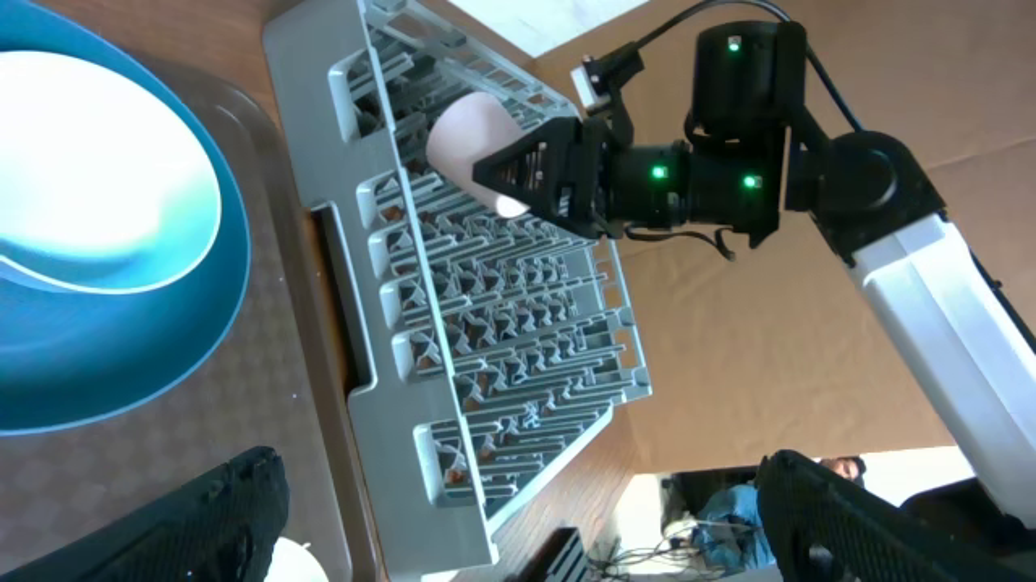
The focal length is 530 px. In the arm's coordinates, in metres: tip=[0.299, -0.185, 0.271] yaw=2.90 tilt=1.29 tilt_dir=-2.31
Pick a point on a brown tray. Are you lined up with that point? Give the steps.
Brown tray: pixel (261, 398)
Spot straight below the gripper: left of the image
Error right in the image ≈ 0.118 m
Error up in the image ≈ 0.100 m
Image right, in the arm's axes = (cos(yaw), sin(yaw)) = (cos(2.90), sin(2.90)) = (-0.971, 0.239)
Image up, in the arm's axes = (-sin(yaw), cos(yaw)) = (-0.239, -0.971)
Move = error right × image right + error up × image up = 0.118 × (-0.971, 0.239) + 0.100 × (-0.239, -0.971) = (-0.138, -0.069) m
Target = tip + move = (0.299, -0.185) + (-0.138, -0.069) = (0.161, -0.254) m
Length of the move = √((-0.138)² + (-0.069)²) = 0.154 m
Lined up (within 0.02 m)? 0.154 ≥ 0.02, so no
